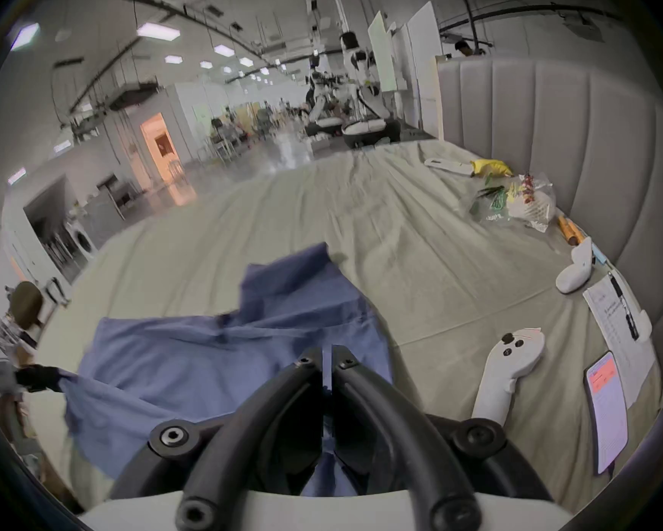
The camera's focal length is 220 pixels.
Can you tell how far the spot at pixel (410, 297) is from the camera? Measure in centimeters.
Around 26.8 cm
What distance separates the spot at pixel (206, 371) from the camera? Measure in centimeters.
Around 23.5 cm
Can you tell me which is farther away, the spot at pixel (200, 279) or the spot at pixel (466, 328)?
The spot at pixel (200, 279)
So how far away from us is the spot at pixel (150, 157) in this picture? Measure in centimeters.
Around 432.0 cm
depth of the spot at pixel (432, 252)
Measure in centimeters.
Around 31.5 cm
